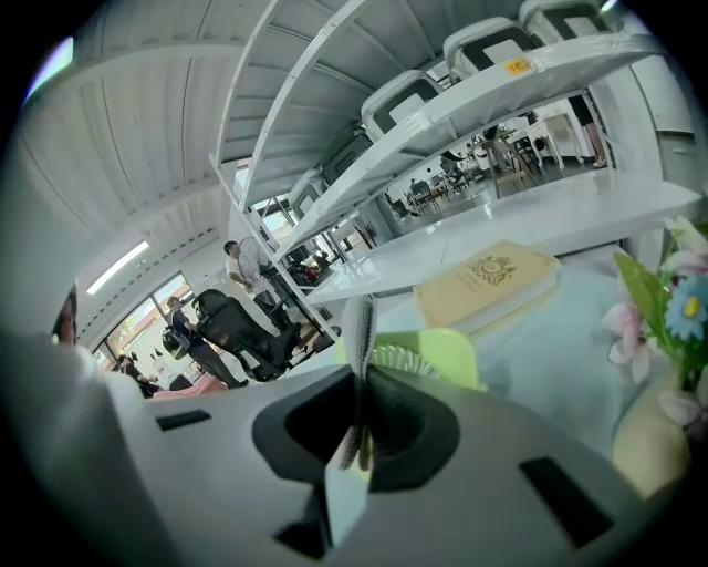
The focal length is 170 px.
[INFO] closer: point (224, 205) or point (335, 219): Point (335, 219)
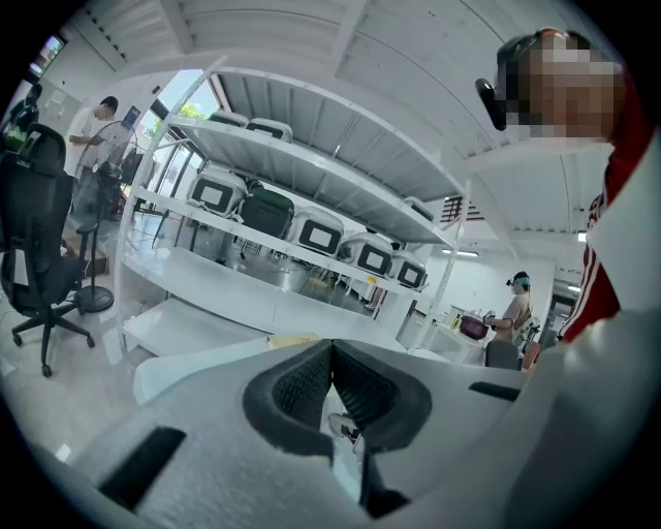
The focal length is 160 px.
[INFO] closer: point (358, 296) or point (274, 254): Point (358, 296)
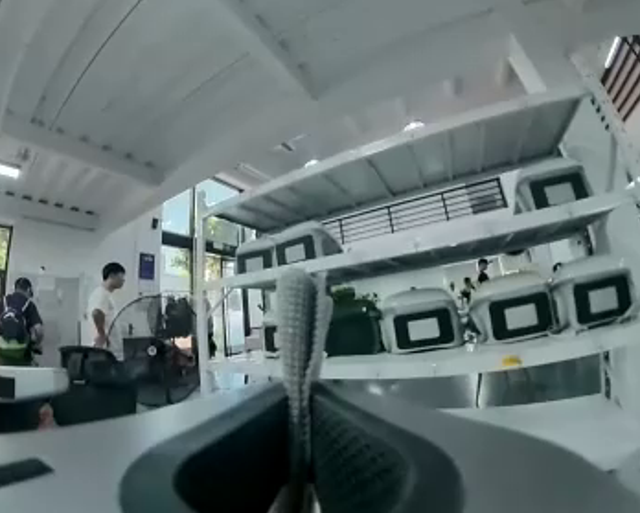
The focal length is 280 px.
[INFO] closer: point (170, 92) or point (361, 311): Point (361, 311)
